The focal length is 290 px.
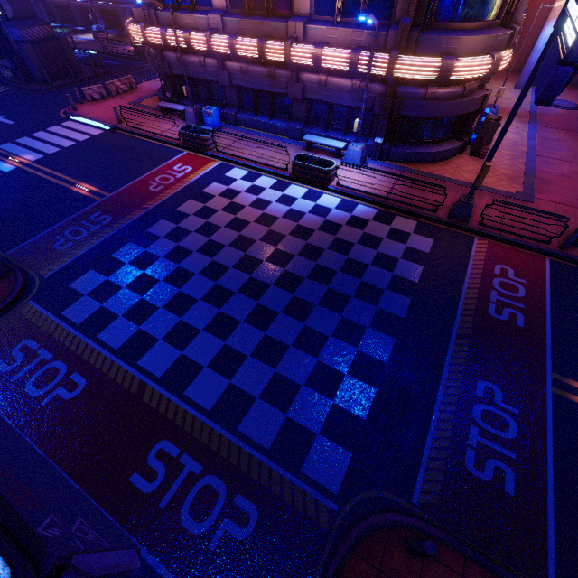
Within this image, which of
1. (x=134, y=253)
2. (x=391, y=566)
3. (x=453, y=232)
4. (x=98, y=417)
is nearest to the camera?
(x=391, y=566)

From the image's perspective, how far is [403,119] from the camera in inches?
589

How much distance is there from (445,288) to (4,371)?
14.2 metres

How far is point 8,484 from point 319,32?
1833cm

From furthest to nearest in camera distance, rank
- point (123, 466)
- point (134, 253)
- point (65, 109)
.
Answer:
point (65, 109) > point (134, 253) > point (123, 466)

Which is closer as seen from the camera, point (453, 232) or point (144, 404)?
point (144, 404)

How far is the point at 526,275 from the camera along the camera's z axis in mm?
10734

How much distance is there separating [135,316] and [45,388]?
295 centimetres

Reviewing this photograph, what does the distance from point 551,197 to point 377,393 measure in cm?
1371

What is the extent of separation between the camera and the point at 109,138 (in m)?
18.7

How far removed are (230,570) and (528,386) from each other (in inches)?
340

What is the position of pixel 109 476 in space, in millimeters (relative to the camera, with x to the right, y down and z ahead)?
(-4143, 4331, 6680)

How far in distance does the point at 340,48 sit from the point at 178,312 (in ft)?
46.0

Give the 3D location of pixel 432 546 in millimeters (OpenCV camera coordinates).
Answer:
(2438, 4391, 4922)

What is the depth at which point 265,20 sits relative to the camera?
48.0ft

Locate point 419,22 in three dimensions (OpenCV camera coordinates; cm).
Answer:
(549, -1123, 1216)

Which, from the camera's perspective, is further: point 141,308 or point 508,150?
point 508,150

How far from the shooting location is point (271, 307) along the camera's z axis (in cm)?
982

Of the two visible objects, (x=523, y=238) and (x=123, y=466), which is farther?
(x=523, y=238)

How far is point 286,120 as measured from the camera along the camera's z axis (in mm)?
18016

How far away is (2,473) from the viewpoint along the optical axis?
1.26 metres

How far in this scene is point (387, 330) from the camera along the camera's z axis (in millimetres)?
9227

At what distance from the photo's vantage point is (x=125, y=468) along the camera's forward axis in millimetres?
6785
